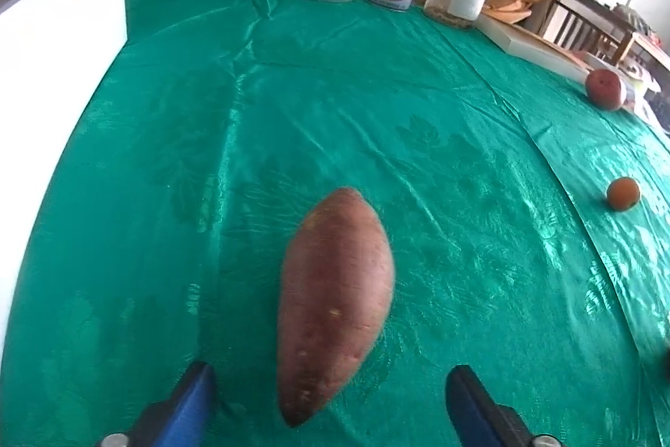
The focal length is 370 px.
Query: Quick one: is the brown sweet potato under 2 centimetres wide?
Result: No
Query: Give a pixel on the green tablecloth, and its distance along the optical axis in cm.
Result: <453, 145>, 23 centimetres
